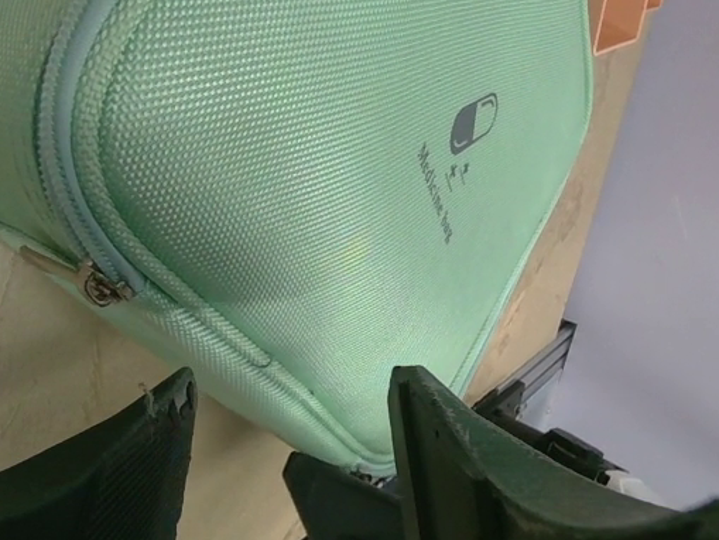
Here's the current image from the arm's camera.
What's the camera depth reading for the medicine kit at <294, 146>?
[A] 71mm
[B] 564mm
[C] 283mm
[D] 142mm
[D]

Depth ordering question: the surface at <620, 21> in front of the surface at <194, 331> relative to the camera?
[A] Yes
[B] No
[B]

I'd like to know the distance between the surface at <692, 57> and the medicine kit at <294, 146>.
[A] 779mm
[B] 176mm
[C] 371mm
[A]

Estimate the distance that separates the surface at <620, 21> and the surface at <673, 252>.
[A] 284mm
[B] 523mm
[B]

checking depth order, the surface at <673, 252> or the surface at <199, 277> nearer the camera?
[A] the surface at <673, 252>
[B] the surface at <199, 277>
[B]

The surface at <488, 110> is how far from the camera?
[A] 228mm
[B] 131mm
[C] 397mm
[A]

